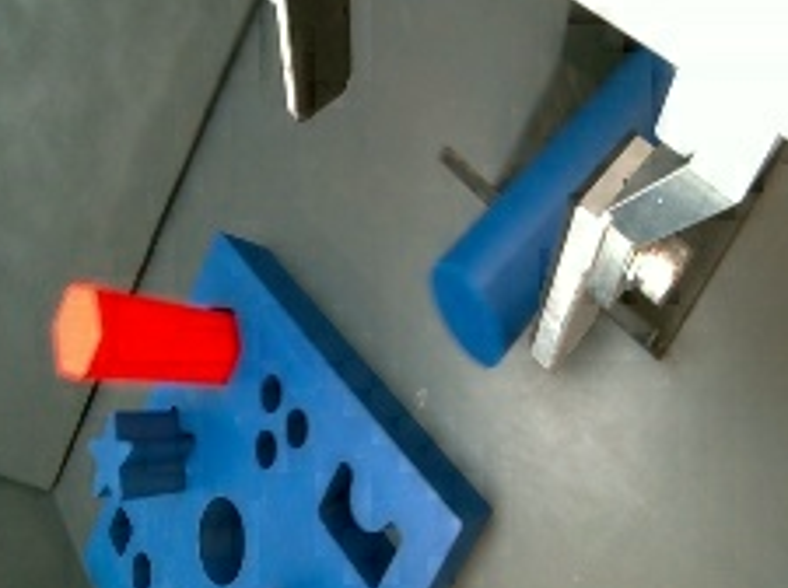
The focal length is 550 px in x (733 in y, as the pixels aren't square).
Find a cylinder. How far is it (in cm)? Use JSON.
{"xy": [99, 334], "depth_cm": 28.0}
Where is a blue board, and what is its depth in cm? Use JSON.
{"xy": [306, 484], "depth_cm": 32.9}
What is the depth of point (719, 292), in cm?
27.5
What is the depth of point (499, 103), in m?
0.34
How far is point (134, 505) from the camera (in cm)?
40.3
